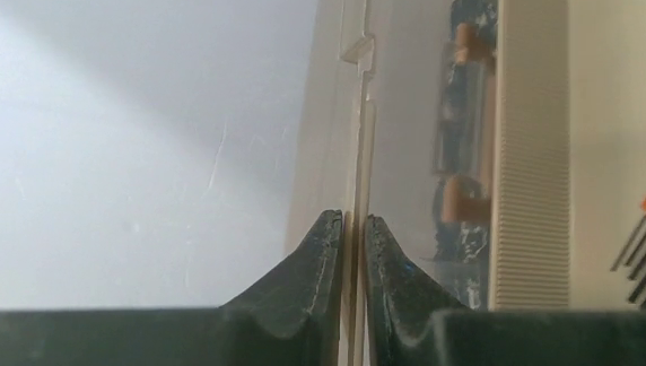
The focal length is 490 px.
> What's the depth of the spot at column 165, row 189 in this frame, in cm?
I'd estimate 64.1 centimetres.
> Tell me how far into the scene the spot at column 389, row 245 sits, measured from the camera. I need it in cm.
11.0 centimetres from the camera.
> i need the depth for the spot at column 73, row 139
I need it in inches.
Approximately 24.3 inches.
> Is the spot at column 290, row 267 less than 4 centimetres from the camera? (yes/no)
no
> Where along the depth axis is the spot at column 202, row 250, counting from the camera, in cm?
About 64.7 centimetres from the camera.
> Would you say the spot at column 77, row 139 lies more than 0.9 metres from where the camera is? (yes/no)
no
